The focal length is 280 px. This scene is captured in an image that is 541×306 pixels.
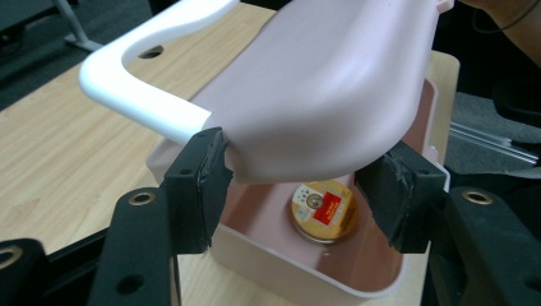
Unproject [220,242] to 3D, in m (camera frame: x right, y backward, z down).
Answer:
(-0.038, -0.208, 0.067)

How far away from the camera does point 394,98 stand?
8.9cm

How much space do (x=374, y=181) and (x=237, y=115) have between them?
0.176 feet

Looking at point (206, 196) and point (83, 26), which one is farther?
point (83, 26)

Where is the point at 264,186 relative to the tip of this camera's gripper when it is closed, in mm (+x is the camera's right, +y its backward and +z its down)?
(-17, -220, 38)

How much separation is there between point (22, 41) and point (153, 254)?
7.640 feet

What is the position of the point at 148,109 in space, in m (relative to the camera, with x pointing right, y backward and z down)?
(-0.062, -0.141, -0.023)

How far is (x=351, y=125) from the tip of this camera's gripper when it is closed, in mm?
33

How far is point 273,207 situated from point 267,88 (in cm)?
23.0

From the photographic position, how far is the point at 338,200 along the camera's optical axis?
29.8 cm

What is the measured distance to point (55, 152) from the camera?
1.199 feet

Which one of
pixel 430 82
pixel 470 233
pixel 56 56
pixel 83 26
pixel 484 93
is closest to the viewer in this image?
pixel 470 233

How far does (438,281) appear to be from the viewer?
67 mm

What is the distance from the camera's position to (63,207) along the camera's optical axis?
1.043 feet

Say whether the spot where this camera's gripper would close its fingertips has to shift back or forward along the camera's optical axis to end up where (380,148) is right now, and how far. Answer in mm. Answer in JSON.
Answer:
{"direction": "back", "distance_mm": 25}

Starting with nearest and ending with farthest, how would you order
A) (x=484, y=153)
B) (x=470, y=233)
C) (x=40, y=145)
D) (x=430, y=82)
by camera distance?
(x=470, y=233), (x=430, y=82), (x=40, y=145), (x=484, y=153)

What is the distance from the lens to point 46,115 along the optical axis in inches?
16.02

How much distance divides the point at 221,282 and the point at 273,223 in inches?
3.09

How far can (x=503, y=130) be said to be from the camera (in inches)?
52.11

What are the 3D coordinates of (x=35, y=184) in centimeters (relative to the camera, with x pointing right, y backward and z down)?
(-28.8, -33.6, 3.8)

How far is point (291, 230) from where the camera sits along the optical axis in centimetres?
29.7

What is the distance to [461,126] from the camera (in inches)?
52.55

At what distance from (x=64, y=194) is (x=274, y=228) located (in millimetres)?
255

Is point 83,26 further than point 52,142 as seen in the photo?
Yes

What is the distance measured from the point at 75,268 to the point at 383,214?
0.086 meters

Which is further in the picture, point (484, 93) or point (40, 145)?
point (484, 93)

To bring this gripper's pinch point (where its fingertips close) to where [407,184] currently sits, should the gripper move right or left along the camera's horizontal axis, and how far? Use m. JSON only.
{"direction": "right", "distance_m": 0.028}
